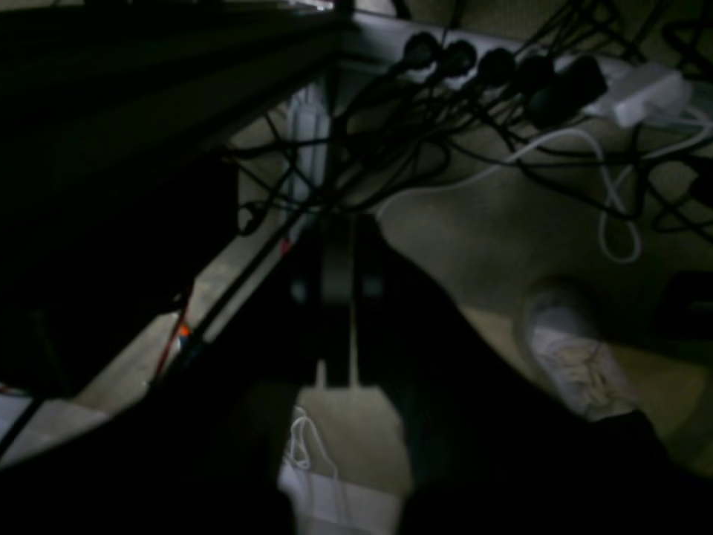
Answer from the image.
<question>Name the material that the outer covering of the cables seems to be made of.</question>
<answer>Plastic or rubber</answer>
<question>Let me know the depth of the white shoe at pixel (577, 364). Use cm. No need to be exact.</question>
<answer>64</answer>
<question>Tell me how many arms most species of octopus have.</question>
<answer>Octopuses have eight arms.</answer>
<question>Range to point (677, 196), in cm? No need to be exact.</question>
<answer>60</answer>
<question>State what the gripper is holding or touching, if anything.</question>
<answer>The gripper doesn't appear to be holding anything, though the view is very dark.</answer>
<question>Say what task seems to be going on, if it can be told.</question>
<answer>No clear task visible</answer>
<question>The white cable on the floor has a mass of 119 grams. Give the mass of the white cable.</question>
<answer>119 grams</answer>
